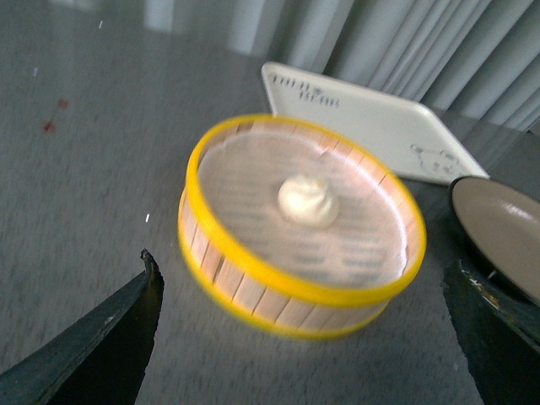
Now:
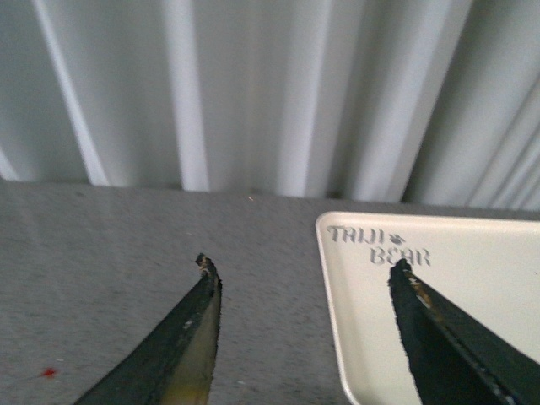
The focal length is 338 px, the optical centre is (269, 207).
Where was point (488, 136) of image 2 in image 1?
[389, 24]
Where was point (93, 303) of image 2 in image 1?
[90, 73]
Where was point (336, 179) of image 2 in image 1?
[278, 42]
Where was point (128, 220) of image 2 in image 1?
[102, 34]
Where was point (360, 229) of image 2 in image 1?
[293, 79]
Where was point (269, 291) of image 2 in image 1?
[229, 97]
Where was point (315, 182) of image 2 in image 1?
[262, 41]
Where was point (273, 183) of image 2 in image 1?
[228, 36]
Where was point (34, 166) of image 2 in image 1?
out of view
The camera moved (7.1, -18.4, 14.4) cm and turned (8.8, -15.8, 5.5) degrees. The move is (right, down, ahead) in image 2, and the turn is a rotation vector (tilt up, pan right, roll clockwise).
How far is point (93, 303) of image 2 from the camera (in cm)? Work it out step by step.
Match in image 1: (90, 73)
Lens distortion: small
Without the rotation = (90, 73) rotated by (-8.8, 15.8, -5.5) degrees = (193, 151)
Parallax in y = 151 - 303 = -152 px
Pixels from centre = 151 - 207 = -56 px
Depth = (focal length · move down - pixels from centre · move ahead) / parallax = (338 · (-18.4) - (-56) · 14.4) / (-152) = (-6219.2 - (-806.4)) / (-152) = -5412.8 / (-152) = 35.6 cm
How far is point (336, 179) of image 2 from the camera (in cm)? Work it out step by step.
Match in image 1: (278, 42)
Lens distortion: small
Without the rotation = (278, 42) rotated by (-8.8, 15.8, -5.5) degrees = (357, 93)
Parallax in y = 93 - 179 = -86 px
Pixels from centre = 93 - 207 = -114 px
Depth = (focal length · move down - pixels from centre · move ahead) / parallax = (338 · (-18.4) - (-114) · 14.4) / (-86) = (-6219.2 - (-1641.6)) / (-86) = -4577.6 / (-86) = 53.2 cm
